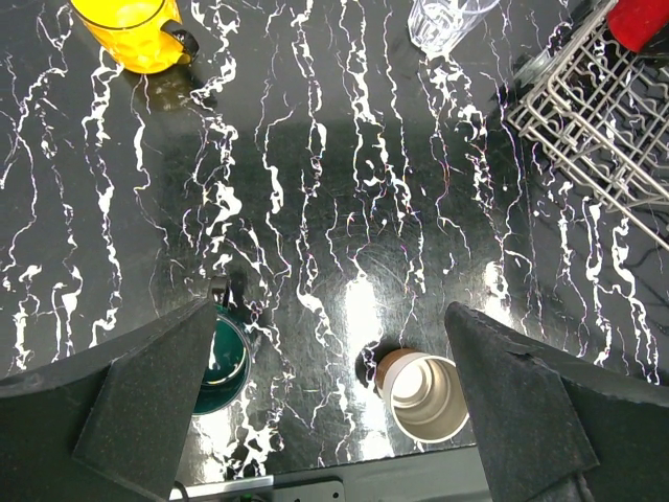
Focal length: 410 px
[INFO] hand lateral shift for the yellow mug: Left by 7.0 in
[INFO] the yellow mug approach depth from the fingertips: 12.3 in
